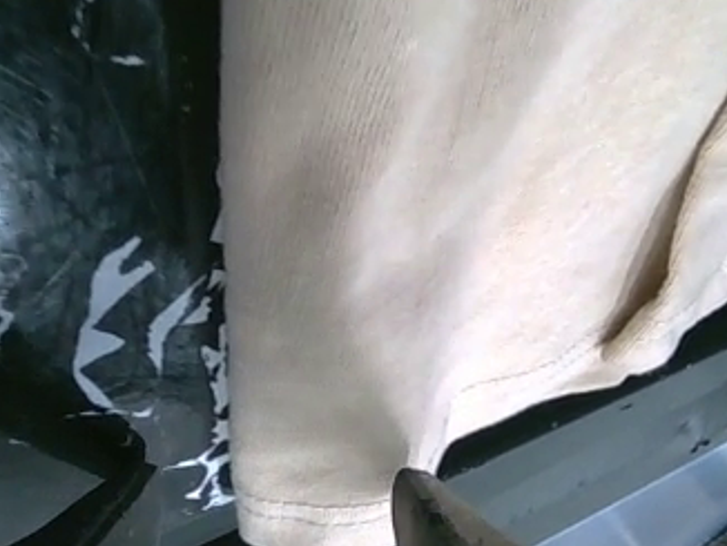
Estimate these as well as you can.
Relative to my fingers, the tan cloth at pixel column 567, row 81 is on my right.
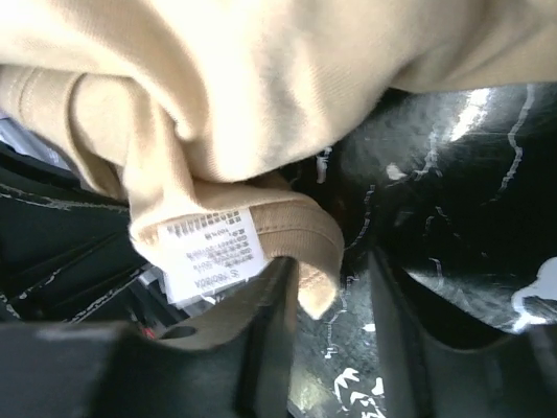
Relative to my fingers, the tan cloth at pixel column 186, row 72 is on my left.
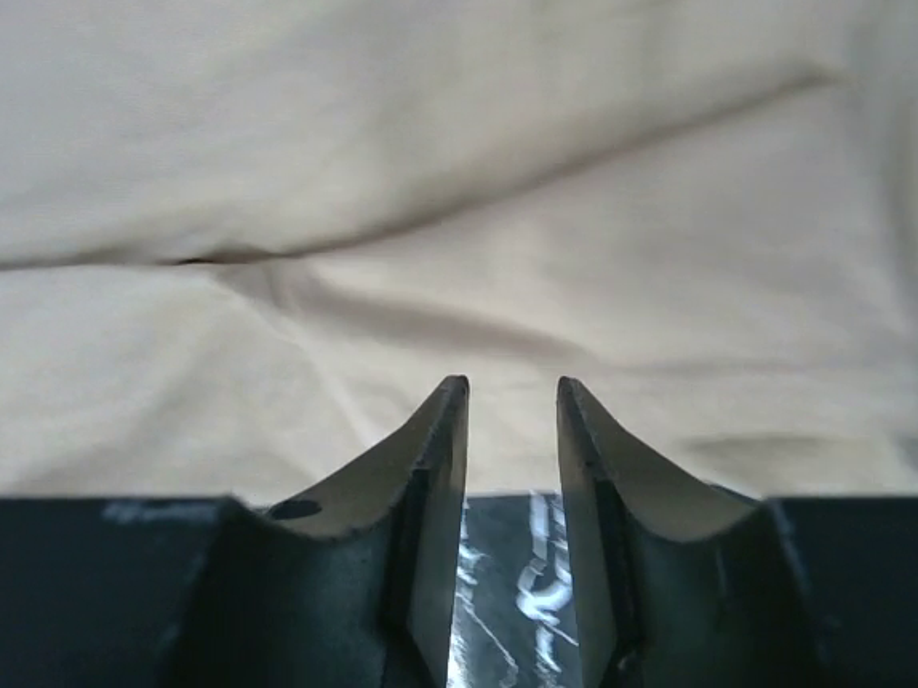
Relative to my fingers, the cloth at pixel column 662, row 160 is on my right.
